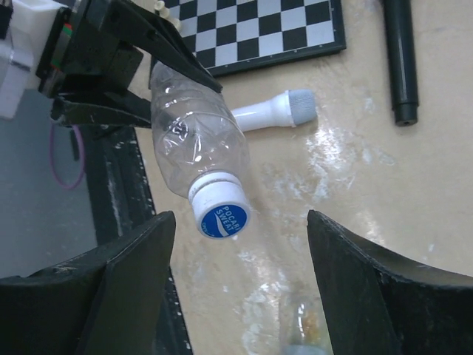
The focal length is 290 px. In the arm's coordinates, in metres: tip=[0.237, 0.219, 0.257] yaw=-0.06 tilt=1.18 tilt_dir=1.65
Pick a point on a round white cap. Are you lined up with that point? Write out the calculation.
Round white cap: pixel (217, 199)
Going straight down, the gripper lands at: (239, 216)
Gap right in the picture ≈ -0.008 m
Gap up in the picture ≈ 0.008 m
Picture right, in the arm's axes = (cos(yaw), sin(yaw)) = (cos(-0.06), sin(-0.06)) = (0.998, -0.060)
Picture up, in the arm's axes = (-sin(yaw), cos(yaw)) = (0.060, 0.998)
Move = gap right × picture right + gap up × picture up = -0.008 × (0.998, -0.060) + 0.008 × (0.060, 0.998) = (-0.008, 0.008) m
Target = tip + move = (0.237, 0.219) + (-0.008, 0.008) = (0.229, 0.227) m
Distance to move = √((-0.008)² + 0.008²) = 0.011 m
Lined up (within 0.02 m)? 0.011 < 0.02, so yes
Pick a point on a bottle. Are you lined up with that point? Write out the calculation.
Bottle: pixel (201, 147)
Going straight down, the gripper lands at: (239, 216)
Gap right in the picture ≈ -0.024 m
Gap up in the picture ≈ 0.042 m
Picture right, in the arm's axes = (cos(yaw), sin(yaw)) = (cos(-0.06), sin(-0.06)) = (0.998, -0.060)
Picture up, in the arm's axes = (-sin(yaw), cos(yaw)) = (0.060, 0.998)
Move = gap right × picture right + gap up × picture up = -0.024 × (0.998, -0.060) + 0.042 × (0.060, 0.998) = (-0.021, 0.043) m
Target = tip + move = (0.237, 0.219) + (-0.021, 0.043) = (0.216, 0.262) m
Distance to move = √((-0.021)² + 0.043²) = 0.048 m
Lined up (within 0.02 m)? 0.048 ≥ 0.02, so no
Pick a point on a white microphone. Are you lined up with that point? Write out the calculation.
White microphone: pixel (291, 109)
Going straight down, the gripper lands at: (239, 216)
Gap right in the picture ≈ 0.003 m
Gap up in the picture ≈ 0.167 m
Picture right, in the arm's axes = (cos(yaw), sin(yaw)) = (cos(-0.06), sin(-0.06)) = (0.998, -0.060)
Picture up, in the arm's axes = (-sin(yaw), cos(yaw)) = (0.060, 0.998)
Move = gap right × picture right + gap up × picture up = 0.003 × (0.998, -0.060) + 0.167 × (0.060, 0.998) = (0.013, 0.166) m
Target = tip + move = (0.237, 0.219) + (0.013, 0.166) = (0.250, 0.385) m
Distance to move = √(0.013² + 0.166²) = 0.167 m
Lined up (within 0.02 m)? 0.167 ≥ 0.02, so no
